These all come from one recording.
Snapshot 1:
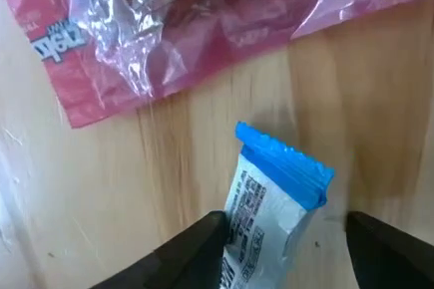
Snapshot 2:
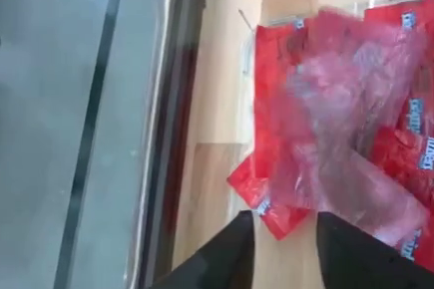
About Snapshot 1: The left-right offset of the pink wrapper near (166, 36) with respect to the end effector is 3.4 centimeters left.
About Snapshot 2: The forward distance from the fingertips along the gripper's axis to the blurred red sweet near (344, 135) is 7.9 centimeters.
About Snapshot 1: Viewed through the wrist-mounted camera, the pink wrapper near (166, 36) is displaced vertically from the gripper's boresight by 5.9 centimeters up.
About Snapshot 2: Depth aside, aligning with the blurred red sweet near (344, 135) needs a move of 3.8 centimeters right and 1.1 centimeters up.
